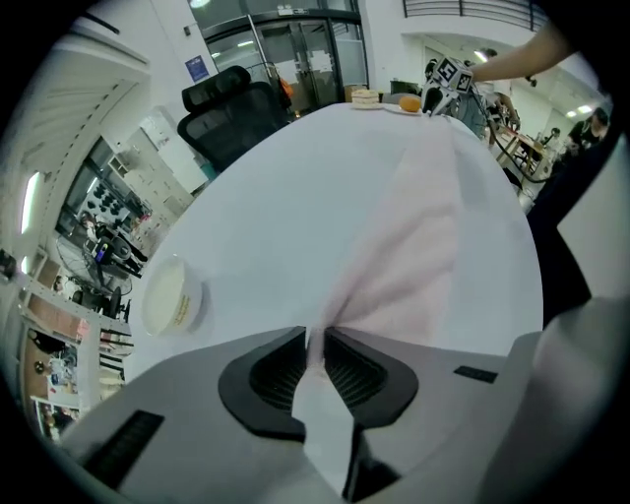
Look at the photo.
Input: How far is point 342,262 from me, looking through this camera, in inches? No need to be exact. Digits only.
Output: 6
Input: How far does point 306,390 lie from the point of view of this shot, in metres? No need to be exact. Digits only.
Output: 0.10
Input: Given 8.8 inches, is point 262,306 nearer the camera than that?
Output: Yes.
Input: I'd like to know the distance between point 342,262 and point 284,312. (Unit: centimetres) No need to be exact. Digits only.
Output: 8
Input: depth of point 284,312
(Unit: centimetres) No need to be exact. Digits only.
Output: 14
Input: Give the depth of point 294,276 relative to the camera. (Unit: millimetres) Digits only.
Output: 154
